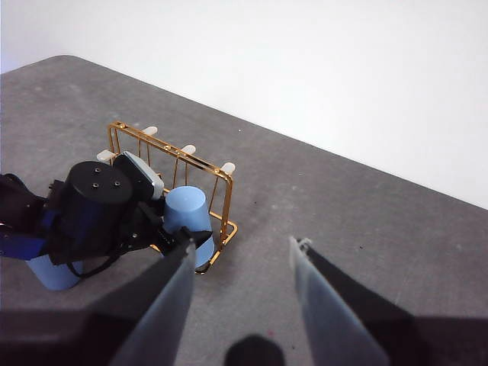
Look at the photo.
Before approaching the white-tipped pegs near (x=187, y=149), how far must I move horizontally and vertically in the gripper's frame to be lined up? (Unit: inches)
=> 3.9 in left, then 3.1 in down
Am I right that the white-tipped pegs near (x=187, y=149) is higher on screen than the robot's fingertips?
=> yes
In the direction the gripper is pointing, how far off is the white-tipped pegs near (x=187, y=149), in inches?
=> 16.4 in
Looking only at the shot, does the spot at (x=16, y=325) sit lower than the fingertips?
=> yes
